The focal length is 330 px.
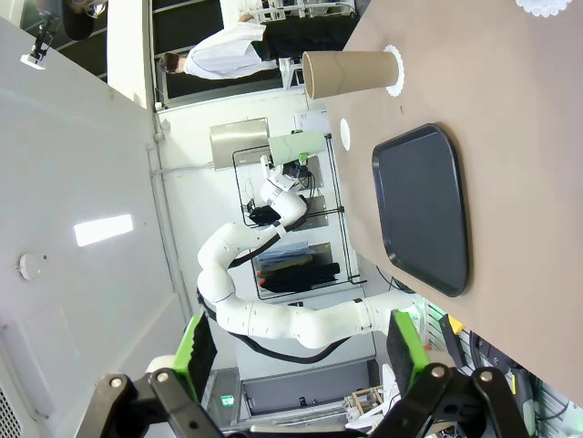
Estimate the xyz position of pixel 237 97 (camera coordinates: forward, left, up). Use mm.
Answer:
(4137, 784, 1740)

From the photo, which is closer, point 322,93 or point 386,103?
point 322,93

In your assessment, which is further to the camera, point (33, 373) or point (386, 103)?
point (33, 373)

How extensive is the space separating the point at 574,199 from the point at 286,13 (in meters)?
3.169

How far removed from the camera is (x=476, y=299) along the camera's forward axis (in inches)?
16.07

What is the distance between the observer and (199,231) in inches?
167.91

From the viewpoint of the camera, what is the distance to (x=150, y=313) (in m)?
3.200

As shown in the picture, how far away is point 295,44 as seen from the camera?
2116 mm

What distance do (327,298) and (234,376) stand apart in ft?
5.911

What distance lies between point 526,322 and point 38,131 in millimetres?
2647

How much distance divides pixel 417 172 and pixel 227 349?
4.543 m

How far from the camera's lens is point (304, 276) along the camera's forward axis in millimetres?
4473

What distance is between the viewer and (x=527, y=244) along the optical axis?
0.954 ft

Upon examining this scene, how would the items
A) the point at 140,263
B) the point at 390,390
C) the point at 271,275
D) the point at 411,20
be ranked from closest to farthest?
the point at 411,20 → the point at 390,390 → the point at 140,263 → the point at 271,275

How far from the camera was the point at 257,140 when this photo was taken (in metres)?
4.180

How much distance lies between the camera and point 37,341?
57.76 inches

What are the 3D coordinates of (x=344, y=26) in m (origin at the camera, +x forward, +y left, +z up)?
(2.077, -0.355, 1.455)

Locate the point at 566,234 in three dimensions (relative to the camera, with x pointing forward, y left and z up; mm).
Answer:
(231, -249, -6)

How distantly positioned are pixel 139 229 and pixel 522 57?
12.019 feet

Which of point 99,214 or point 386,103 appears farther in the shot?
point 99,214

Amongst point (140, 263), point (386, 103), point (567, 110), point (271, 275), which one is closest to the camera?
point (567, 110)

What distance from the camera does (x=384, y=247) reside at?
797 millimetres

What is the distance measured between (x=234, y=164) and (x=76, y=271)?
256.2cm
